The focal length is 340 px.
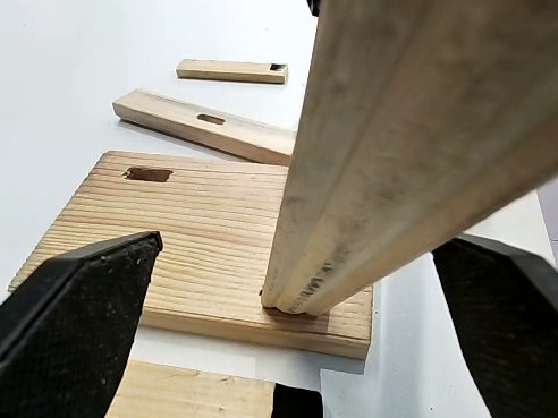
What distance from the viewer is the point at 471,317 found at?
76 millimetres

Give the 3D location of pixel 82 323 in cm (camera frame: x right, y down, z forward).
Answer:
(-3.7, 2.1, 6.4)

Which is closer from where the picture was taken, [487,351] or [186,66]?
[487,351]

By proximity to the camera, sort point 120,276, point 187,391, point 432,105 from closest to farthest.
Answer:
point 432,105 < point 120,276 < point 187,391

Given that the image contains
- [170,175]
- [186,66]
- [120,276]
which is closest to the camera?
[120,276]

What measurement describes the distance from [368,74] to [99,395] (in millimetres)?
80

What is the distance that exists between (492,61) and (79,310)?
77 mm

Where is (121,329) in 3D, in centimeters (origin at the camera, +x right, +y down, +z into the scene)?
(-3.6, 2.7, 7.8)

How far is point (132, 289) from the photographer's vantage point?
0.273ft

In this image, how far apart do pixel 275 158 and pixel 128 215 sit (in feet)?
0.419

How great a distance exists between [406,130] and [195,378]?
173 millimetres

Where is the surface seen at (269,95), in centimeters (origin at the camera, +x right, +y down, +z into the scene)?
(-1.0, -12.4, 37.9)

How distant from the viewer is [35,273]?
0.065m

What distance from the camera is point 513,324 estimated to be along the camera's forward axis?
63 mm

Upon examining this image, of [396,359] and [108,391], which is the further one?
[396,359]

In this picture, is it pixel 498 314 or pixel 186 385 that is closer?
pixel 498 314

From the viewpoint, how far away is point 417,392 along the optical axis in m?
0.191

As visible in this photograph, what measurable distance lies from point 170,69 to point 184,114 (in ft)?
0.397

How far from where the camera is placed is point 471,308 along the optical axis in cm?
7.6

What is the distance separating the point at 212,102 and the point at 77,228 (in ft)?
0.638

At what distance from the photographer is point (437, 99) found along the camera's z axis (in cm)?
5.3

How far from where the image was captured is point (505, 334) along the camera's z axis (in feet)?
0.213

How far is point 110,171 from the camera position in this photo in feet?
0.946
